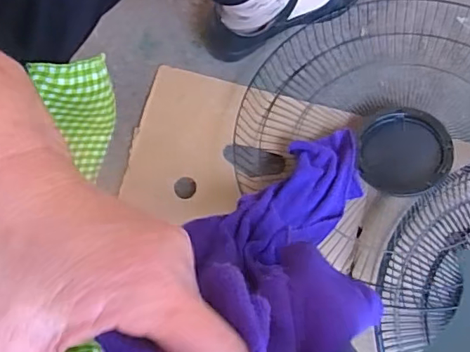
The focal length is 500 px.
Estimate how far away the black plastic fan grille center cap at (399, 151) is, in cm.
62.8
